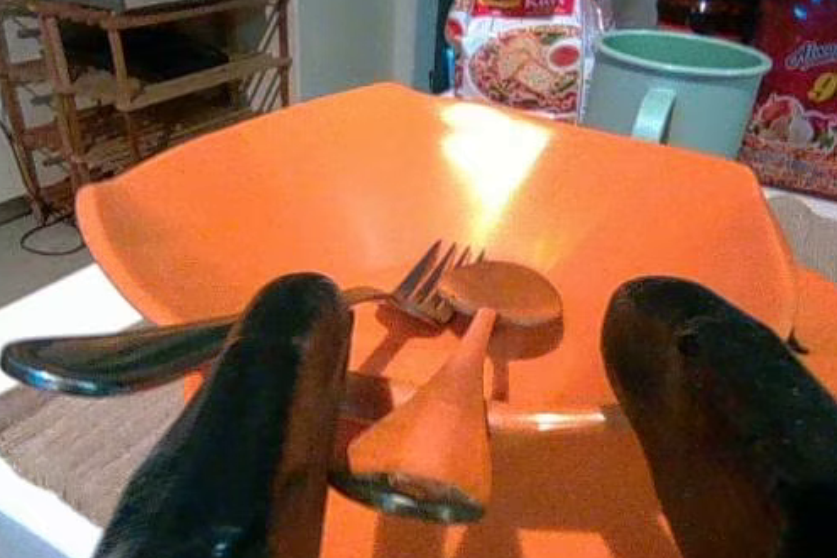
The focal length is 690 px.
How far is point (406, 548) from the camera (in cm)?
14.9
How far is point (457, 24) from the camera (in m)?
0.427
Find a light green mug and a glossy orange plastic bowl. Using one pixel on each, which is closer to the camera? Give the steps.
Light green mug: pixel (670, 87), depth ≈ 29.6 cm
Glossy orange plastic bowl: pixel (339, 186), depth ≈ 25.4 cm
Compare the depths: 25.4 < 29.6
Answer: glossy orange plastic bowl
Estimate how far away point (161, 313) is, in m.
0.141
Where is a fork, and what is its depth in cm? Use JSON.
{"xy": [117, 364], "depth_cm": 10.3}
